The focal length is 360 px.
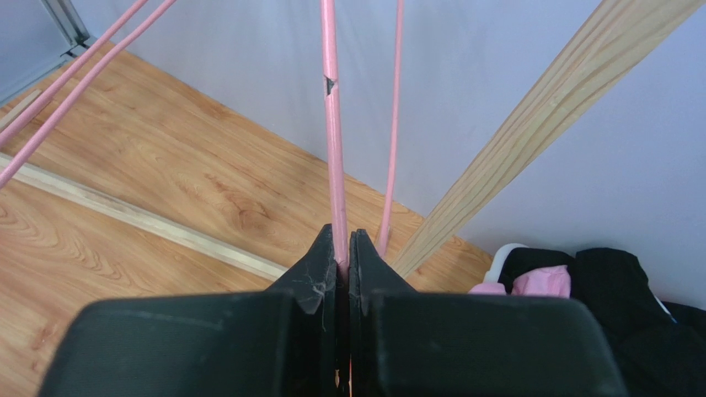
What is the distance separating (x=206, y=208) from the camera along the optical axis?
546 mm

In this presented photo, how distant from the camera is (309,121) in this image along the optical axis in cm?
56.0

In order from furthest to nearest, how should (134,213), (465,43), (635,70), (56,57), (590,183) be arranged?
(56,57)
(134,213)
(590,183)
(465,43)
(635,70)

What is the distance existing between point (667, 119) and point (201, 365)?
40.5 cm

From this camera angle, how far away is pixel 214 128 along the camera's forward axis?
24.15 inches

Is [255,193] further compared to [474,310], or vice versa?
[255,193]

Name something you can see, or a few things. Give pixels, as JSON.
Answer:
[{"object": "hanger", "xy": [332, 124]}]

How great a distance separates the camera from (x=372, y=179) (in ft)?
1.95

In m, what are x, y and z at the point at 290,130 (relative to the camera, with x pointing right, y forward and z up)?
(-0.098, 0.604, 0.114)

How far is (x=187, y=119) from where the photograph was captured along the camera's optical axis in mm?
613

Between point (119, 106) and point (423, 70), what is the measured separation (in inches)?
20.45

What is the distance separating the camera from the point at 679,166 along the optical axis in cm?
32.6

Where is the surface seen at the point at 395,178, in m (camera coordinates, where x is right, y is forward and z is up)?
(0.074, 0.560, 0.029)

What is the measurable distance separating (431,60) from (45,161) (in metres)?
0.58

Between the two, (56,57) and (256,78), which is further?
(56,57)

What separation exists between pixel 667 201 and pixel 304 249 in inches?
17.29

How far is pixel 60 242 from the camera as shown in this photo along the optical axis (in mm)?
487

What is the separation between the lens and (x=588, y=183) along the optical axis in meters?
0.39
